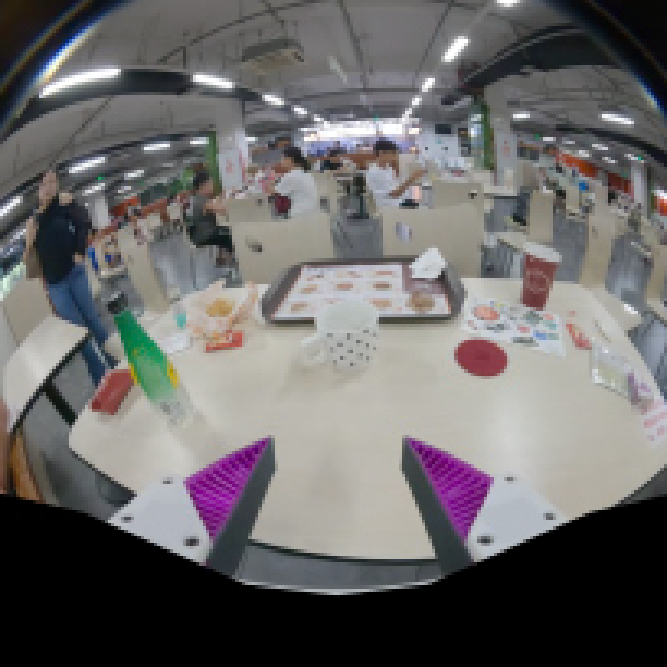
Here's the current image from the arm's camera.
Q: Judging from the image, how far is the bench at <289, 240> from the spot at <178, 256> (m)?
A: 4.16
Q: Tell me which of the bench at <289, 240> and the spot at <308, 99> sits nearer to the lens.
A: bench at <289, 240>
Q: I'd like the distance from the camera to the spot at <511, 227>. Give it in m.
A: 2.00
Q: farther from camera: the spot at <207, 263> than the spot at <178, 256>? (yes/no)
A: no
